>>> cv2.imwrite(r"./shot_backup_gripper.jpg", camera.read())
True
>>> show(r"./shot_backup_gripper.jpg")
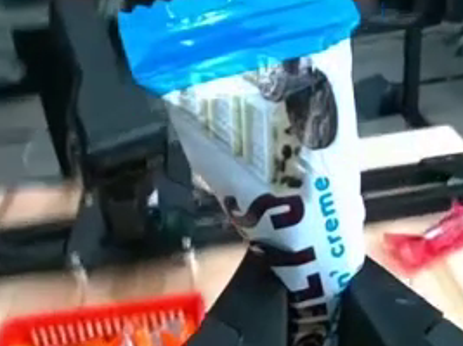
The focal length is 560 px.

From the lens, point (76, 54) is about 49.4 cm away.
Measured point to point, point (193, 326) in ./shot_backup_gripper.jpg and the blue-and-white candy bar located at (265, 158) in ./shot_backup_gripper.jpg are 35.6 cm apart.
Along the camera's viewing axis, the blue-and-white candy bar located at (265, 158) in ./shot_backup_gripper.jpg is 8.0 cm out.
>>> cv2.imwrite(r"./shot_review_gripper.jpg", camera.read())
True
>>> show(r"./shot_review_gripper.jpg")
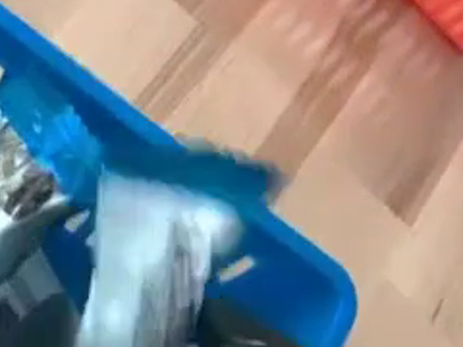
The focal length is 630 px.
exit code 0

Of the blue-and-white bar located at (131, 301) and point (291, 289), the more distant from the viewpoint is point (291, 289).
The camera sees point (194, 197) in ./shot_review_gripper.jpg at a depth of 12.0 cm.
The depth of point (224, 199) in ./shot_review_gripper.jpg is 12.2 cm.
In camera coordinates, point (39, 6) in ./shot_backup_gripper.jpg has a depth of 94.6 cm.
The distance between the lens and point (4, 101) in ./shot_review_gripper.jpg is 12.4 cm.
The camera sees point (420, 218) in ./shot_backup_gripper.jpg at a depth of 57.3 cm.
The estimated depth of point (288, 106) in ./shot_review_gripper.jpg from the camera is 22.4 cm.
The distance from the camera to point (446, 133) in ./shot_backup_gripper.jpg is 71.1 cm.
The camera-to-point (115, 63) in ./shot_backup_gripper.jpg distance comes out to 50.4 cm.
